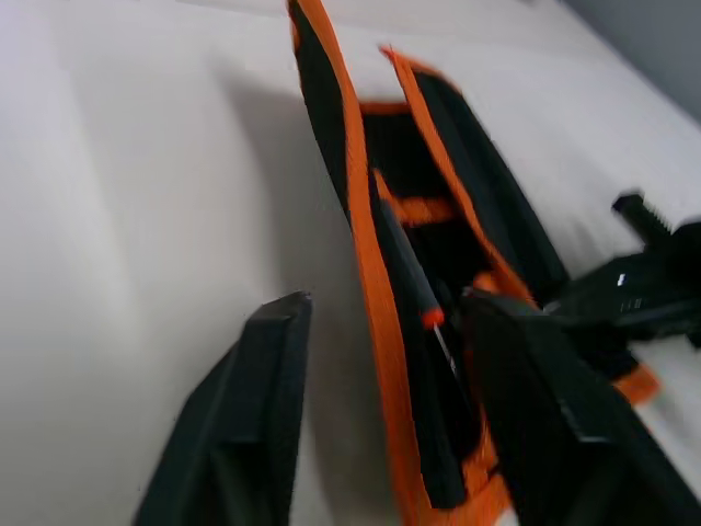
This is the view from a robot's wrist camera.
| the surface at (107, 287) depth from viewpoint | 11.3 cm |
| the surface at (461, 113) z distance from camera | 20.0 cm |
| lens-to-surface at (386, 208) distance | 13.0 cm |
